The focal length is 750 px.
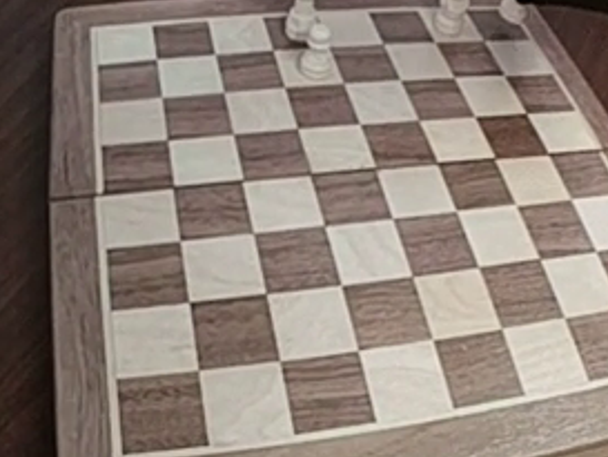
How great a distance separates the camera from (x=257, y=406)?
264mm

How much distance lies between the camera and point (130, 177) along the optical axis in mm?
323

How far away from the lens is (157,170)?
32.7 cm

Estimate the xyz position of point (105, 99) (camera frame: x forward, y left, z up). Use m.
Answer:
(0.351, 0.095, 0.063)

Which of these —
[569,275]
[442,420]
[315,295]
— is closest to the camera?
[442,420]

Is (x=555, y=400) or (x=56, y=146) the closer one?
(x=555, y=400)

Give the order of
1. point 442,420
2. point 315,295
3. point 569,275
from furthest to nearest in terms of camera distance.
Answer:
point 569,275
point 315,295
point 442,420

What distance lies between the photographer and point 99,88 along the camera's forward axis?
14.00 inches

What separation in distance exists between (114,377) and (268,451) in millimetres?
62

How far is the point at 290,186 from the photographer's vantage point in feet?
1.08

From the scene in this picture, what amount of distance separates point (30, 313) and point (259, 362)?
10.5cm

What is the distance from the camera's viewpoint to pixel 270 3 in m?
0.41

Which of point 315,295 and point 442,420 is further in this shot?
point 315,295

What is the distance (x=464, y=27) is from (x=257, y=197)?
180 mm

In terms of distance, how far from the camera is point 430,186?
1.107 feet

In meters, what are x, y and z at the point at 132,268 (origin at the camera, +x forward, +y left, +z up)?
(0.294, 0.069, -0.016)

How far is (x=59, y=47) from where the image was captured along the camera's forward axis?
0.37 metres

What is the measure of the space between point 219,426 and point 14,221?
0.487 ft

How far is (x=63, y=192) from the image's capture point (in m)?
0.31

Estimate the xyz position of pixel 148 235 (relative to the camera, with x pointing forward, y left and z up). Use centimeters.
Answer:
(30.4, 6.4, -0.3)

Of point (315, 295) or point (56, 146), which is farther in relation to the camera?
point (56, 146)

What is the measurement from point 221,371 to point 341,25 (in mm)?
219

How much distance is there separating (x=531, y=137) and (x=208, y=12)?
18.6 centimetres
